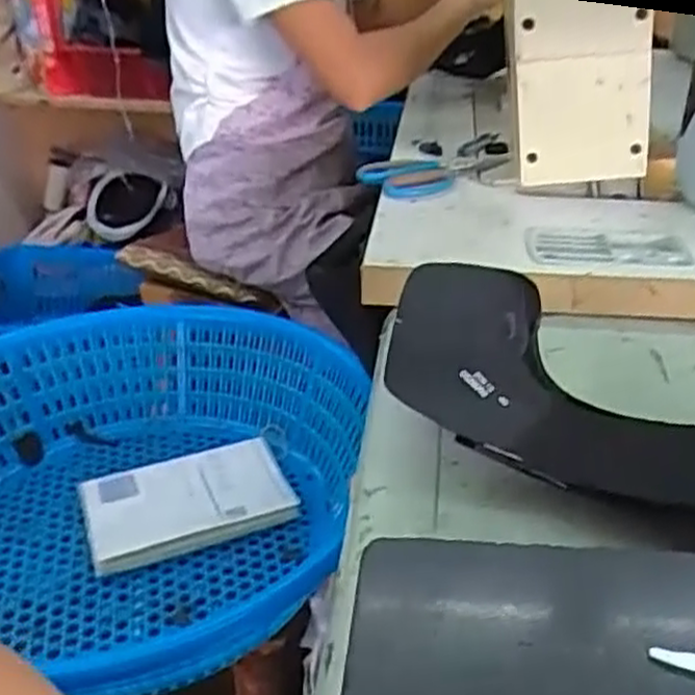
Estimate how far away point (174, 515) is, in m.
0.821
